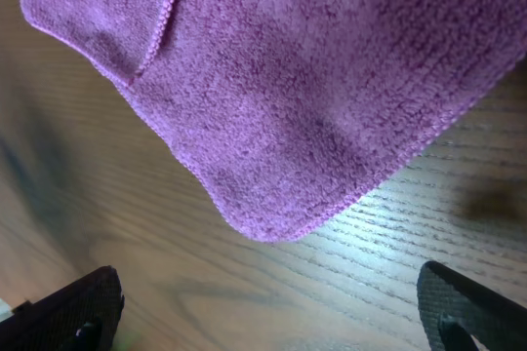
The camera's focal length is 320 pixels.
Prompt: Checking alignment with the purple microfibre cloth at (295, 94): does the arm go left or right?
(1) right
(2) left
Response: (1) right

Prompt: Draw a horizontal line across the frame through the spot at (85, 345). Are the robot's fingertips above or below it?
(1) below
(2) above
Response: (2) above

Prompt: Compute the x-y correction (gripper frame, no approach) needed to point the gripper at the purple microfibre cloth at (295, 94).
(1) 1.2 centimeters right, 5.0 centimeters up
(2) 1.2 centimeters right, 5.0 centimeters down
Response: (1) 1.2 centimeters right, 5.0 centimeters up

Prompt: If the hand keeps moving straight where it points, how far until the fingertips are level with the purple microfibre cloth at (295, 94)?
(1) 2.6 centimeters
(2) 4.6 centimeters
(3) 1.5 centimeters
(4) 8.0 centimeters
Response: (2) 4.6 centimeters

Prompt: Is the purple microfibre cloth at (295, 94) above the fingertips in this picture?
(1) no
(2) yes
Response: (2) yes

